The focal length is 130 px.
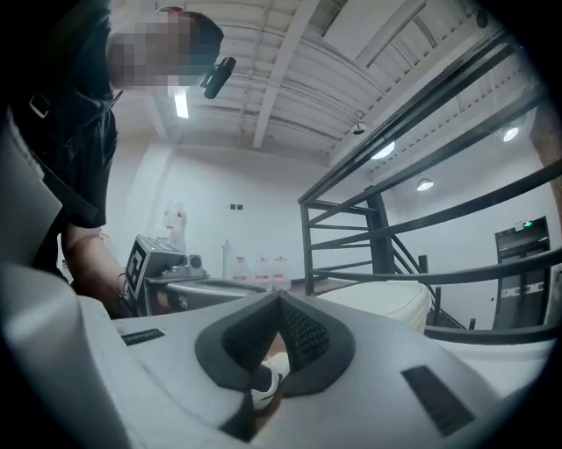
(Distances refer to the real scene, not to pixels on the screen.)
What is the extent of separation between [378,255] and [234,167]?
2.972 meters

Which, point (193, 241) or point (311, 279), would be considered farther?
point (193, 241)

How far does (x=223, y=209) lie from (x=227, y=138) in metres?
1.800

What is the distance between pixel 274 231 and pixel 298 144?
2.391 meters

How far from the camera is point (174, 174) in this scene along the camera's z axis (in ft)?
7.242

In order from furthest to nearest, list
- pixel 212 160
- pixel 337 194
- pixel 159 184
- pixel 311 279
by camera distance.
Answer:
pixel 337 194, pixel 212 160, pixel 159 184, pixel 311 279

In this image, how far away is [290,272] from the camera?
2343mm

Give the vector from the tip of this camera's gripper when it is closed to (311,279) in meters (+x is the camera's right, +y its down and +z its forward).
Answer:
(0.259, 0.404, 0.902)

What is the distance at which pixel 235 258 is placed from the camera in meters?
2.109

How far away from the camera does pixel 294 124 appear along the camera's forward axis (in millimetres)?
2600

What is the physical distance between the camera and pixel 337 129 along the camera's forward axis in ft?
8.664

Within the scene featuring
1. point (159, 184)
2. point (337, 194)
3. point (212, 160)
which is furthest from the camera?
point (337, 194)

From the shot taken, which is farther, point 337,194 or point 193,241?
point 337,194

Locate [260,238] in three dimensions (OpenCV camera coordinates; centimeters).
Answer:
(-36.2, 27.9, 240.1)

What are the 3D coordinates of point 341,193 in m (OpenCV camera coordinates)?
(1.665, -0.809, 3.386)

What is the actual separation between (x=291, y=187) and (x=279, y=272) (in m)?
1.814

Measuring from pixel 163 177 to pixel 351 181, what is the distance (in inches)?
187.64

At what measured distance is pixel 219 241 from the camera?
86.39 inches

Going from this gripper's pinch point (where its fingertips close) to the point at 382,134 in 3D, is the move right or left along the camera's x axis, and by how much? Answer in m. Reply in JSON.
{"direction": "right", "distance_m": 0.456}

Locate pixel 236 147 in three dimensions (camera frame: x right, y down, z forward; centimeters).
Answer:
(-101.0, -175.2, 276.2)

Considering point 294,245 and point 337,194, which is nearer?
point 294,245

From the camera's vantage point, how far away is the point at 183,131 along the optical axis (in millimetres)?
2393

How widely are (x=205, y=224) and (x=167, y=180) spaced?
1.292 m

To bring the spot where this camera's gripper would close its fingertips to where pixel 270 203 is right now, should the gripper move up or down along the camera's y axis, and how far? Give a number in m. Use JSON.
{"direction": "up", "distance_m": 0.457}

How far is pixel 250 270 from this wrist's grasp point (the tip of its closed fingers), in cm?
218.6

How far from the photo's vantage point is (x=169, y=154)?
208.8 cm

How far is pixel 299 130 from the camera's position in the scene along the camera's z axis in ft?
8.986
